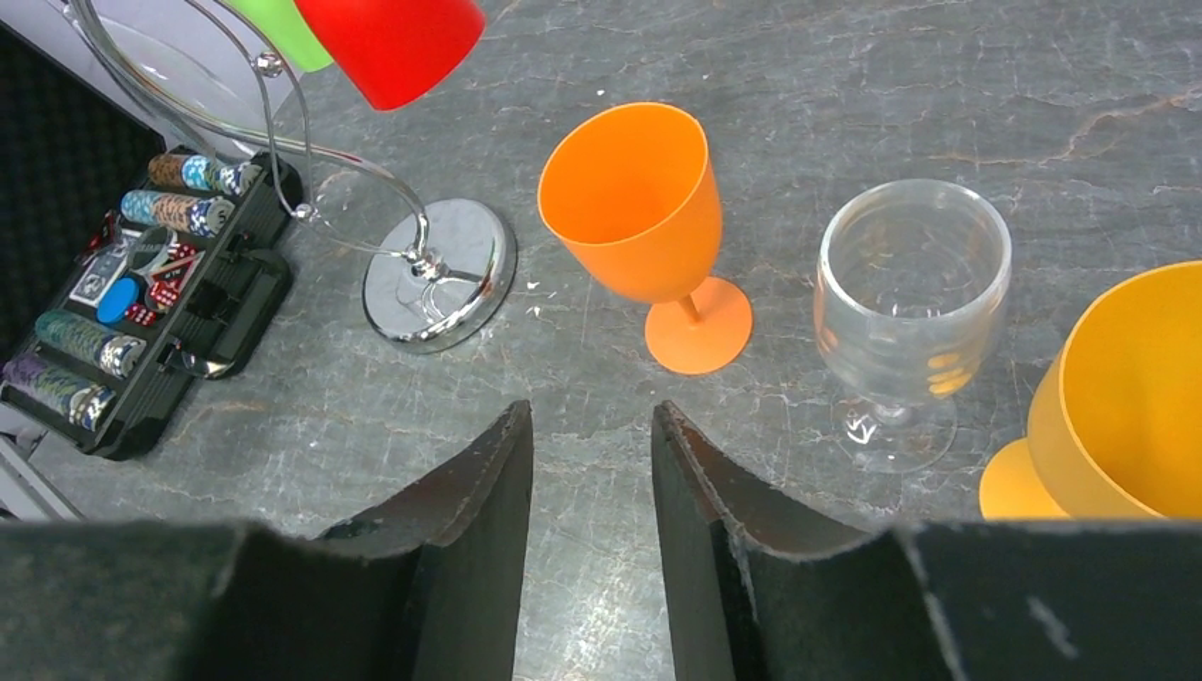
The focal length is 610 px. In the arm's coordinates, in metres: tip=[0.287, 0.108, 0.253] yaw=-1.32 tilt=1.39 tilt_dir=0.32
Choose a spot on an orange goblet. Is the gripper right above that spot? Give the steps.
Orange goblet: pixel (628, 187)
Spot straight below the gripper: (745, 559)
Offset right in the picture: about -0.023 m
Offset up in the picture: about 0.176 m
Picture right, in the arm's axes = (cos(yaw), sin(yaw)) = (cos(-1.32), sin(-1.32)) = (0.248, -0.969)
Picture up, in the arm's axes = (-sin(yaw), cos(yaw)) = (0.969, 0.248)
Move = offset right * picture right + offset up * picture up = -0.023 * (0.248, -0.969) + 0.176 * (0.969, 0.248) = (0.165, 0.066) m
Target = tip + move = (0.287, 0.108) + (0.165, 0.066) = (0.452, 0.174) m
Distance to move = sqrt(0.165^2 + 0.066^2) = 0.178 m
Lined up (within 0.02 m)? 0.178 >= 0.02, so no
